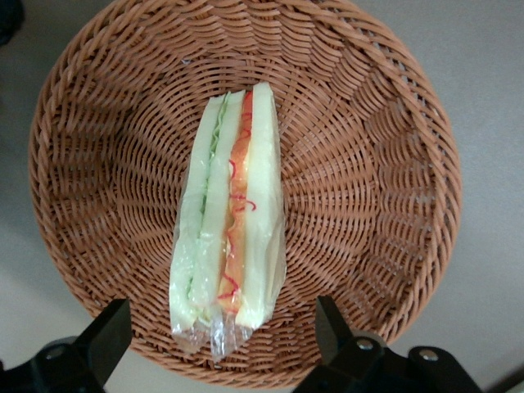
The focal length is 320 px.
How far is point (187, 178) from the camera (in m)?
0.19
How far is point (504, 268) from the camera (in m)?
0.25
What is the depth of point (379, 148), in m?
0.22
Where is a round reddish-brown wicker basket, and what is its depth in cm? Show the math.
Position in the image: (372, 175)
Edges: (33, 193), (460, 193)
Size in the image = 460 - 33 = 427 px
Actual size ≈ 28.8 cm
Distance from the camera = focal length * actual size / size in the image = 320 * 28.8 / 427 = 21.6 cm
